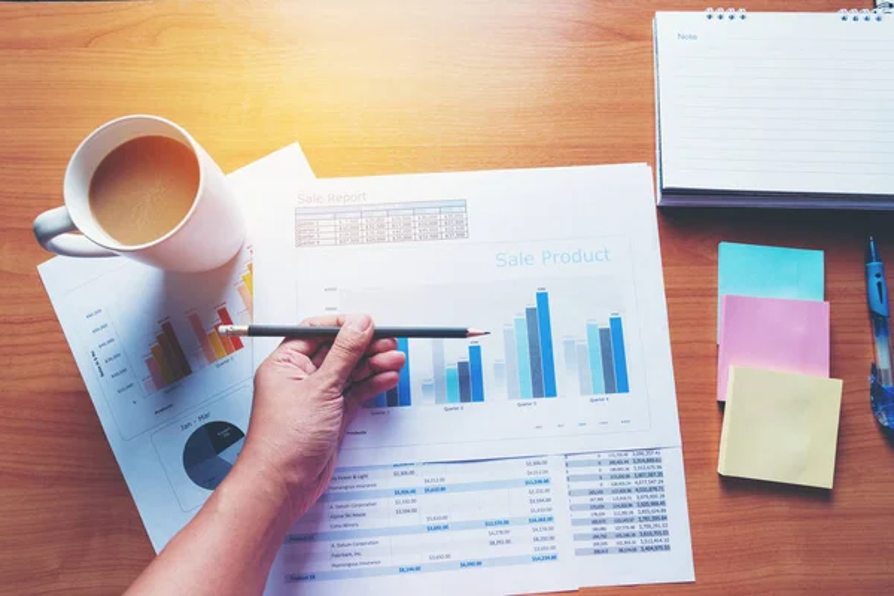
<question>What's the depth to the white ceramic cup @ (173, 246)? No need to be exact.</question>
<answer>55 centimeters</answer>
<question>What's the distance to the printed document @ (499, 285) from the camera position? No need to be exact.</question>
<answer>62 centimeters</answer>
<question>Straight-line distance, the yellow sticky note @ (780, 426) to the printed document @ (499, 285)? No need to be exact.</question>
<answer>21 centimeters</answer>
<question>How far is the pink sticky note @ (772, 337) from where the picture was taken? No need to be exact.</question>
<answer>61 centimeters</answer>
